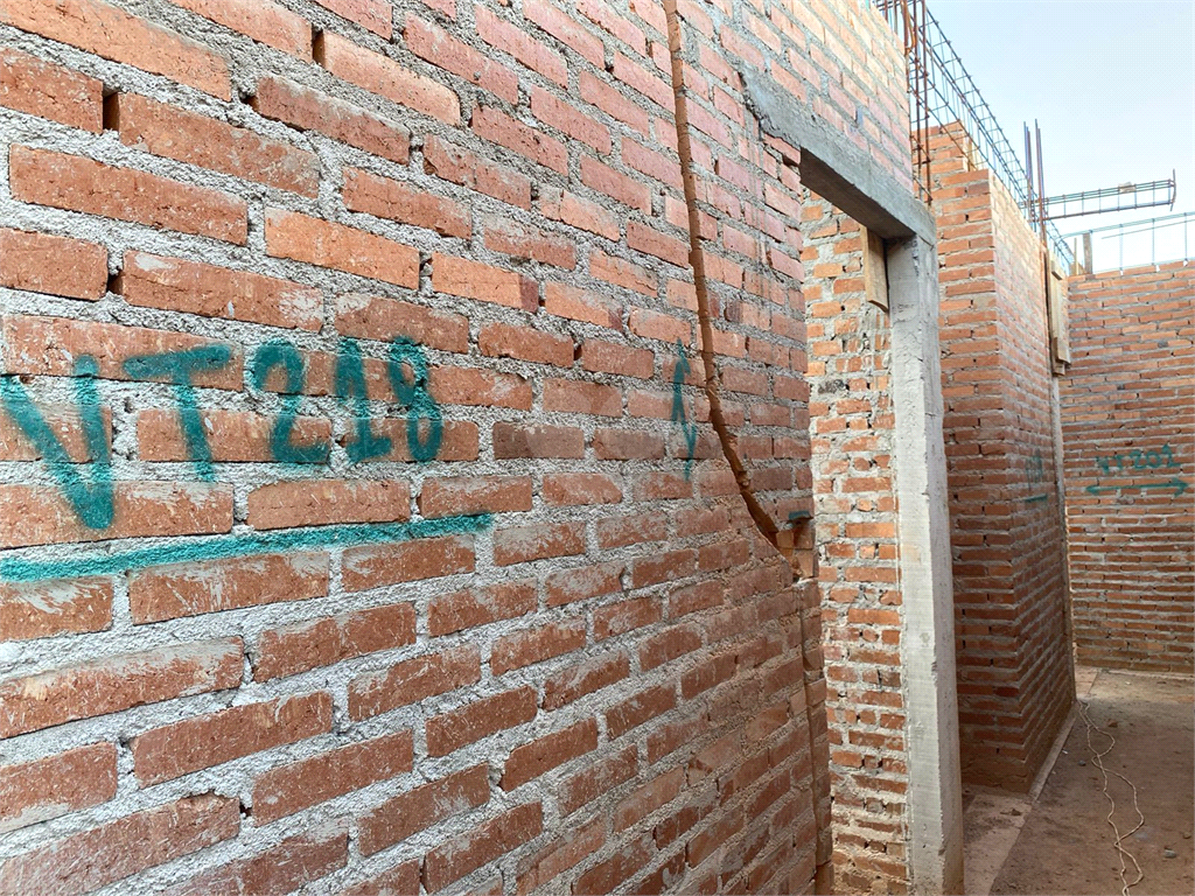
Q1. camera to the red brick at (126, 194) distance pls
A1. It's about 86.7 cm away.

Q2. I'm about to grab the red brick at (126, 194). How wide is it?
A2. 20.0 cm, roughly.

